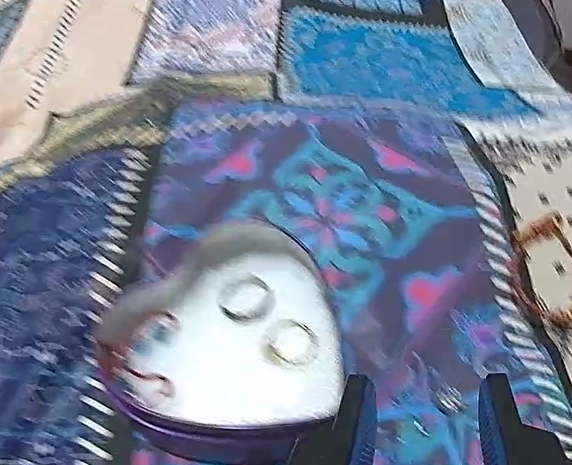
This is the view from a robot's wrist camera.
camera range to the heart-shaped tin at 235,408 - 0.170m
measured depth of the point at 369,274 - 0.238m
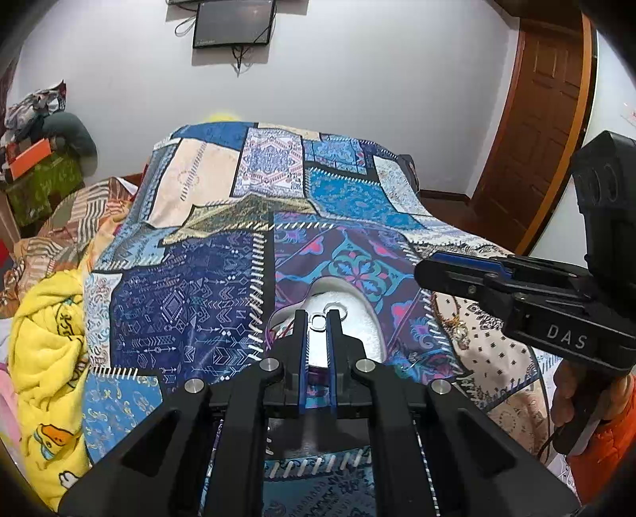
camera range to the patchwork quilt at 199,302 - 0.213m
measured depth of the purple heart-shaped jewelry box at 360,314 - 0.215m
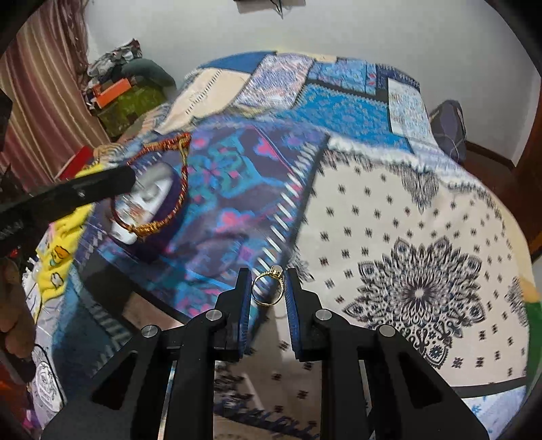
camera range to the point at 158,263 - 0.174m
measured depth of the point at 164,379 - 0.055m
